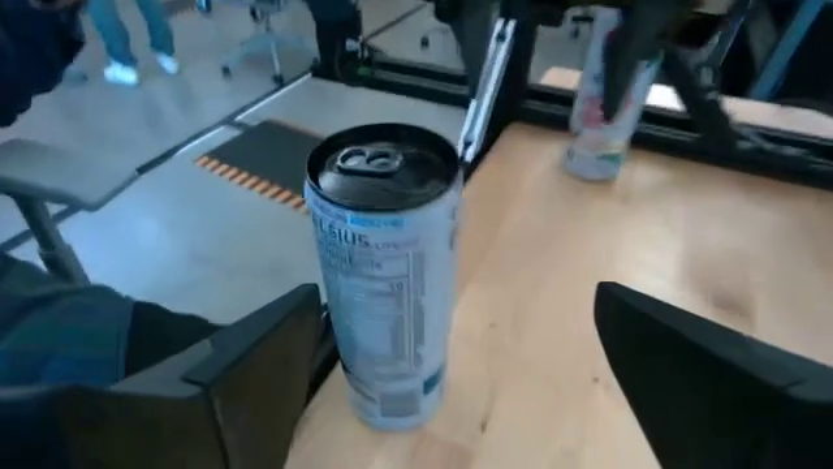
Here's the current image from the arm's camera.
**width of the canned beverage at column 383, row 188?
A: 2.7 centimetres B: 5.3 centimetres C: 10.4 centimetres D: 20.2 centimetres**
B

